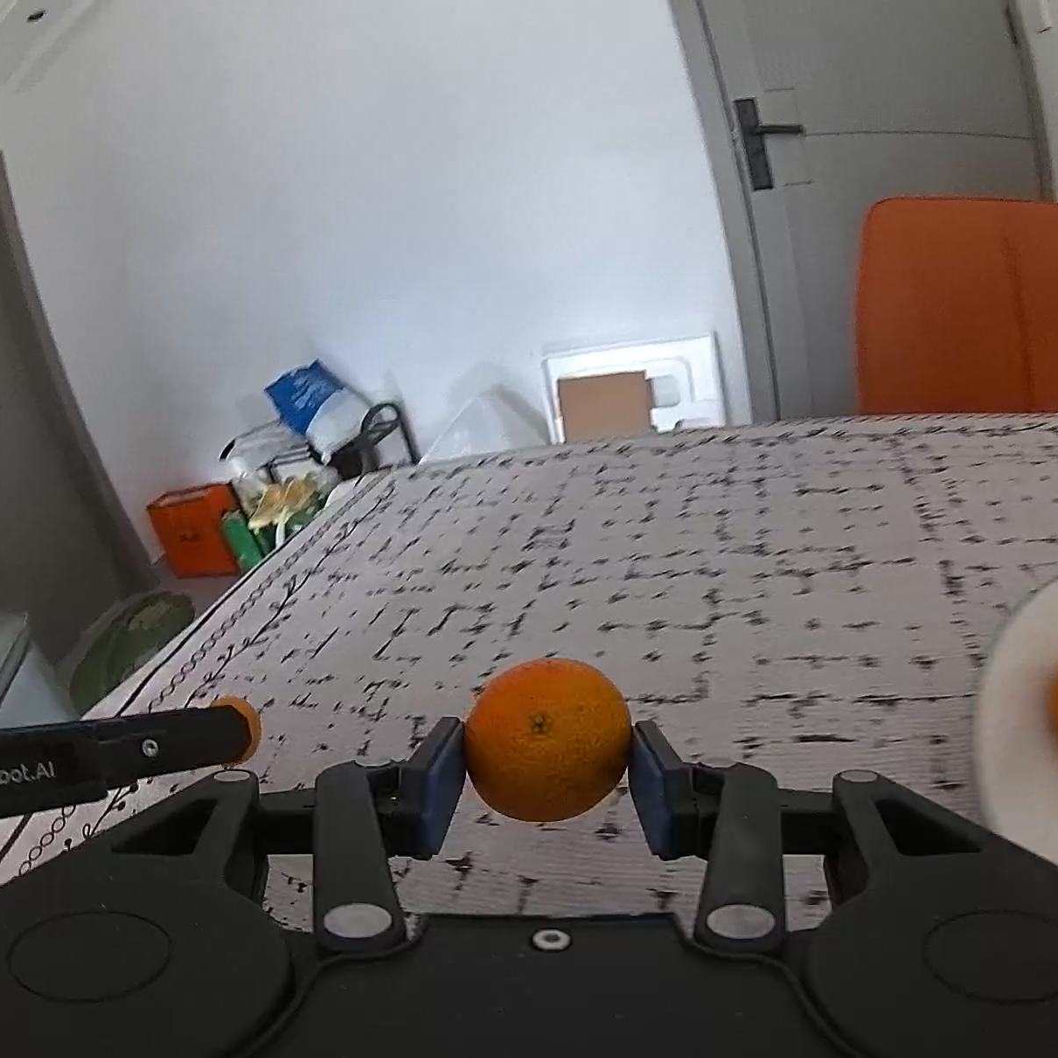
the orange span across (millimetres): 33
measured depth of the plate (millimetres): 170
closer to camera (the worktop vs the orange): orange
